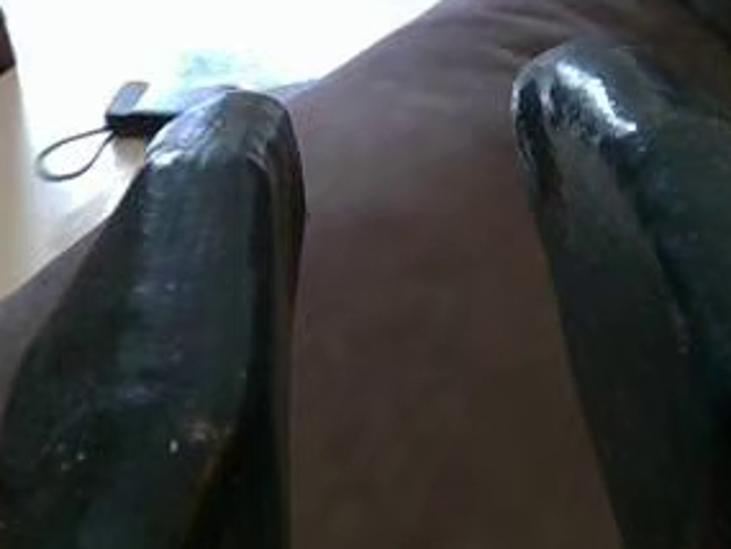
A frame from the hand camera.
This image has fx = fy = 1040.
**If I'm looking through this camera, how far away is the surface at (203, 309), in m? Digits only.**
0.063

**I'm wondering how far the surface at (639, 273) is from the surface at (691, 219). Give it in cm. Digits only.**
0.5

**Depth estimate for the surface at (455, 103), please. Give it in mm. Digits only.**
545

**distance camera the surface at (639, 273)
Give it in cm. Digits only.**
7.0

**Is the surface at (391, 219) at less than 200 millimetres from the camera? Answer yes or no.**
no

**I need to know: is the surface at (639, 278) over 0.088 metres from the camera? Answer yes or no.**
no

